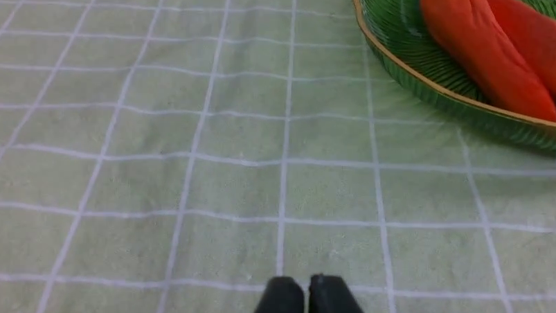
- What is the distance between the camera and point column 0, row 181? Answer in inches. No need to be exact.
- 12 inches.
- Need depth of point column 359, row 229 from the camera. Answer in inches. No need to be exact.
- 11 inches.
- distance from camera to point column 467, row 312? Answer in inches. No need to be exact.
- 10 inches.
- Relative to point column 283, row 212, how far back does point column 314, row 86 sit? Answer in inches. No need to be exact.
- 3 inches.
- depth from camera for point column 76, row 150
Answer in inches. No need to be exact.
- 13 inches.
